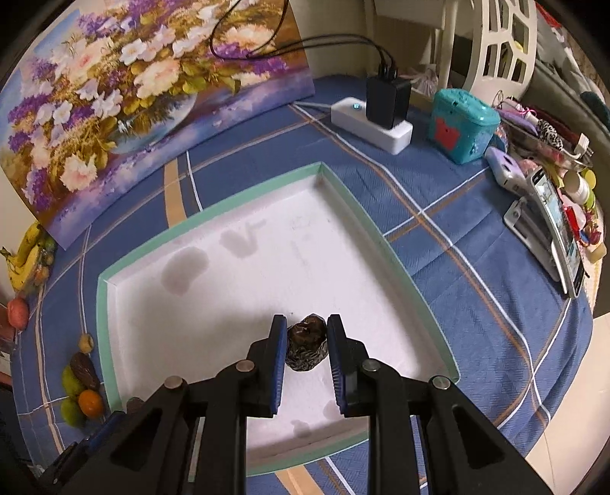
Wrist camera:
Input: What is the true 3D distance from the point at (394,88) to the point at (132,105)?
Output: It comes to 36.0 centimeters.
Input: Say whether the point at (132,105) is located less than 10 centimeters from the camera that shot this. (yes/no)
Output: No
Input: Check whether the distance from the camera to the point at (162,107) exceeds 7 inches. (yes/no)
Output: Yes
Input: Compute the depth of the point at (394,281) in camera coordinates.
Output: About 17.8 centimeters.
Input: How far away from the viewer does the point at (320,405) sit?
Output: I'd estimate 15.2 centimeters.
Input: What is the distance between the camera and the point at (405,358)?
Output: Its depth is about 15.9 centimeters.
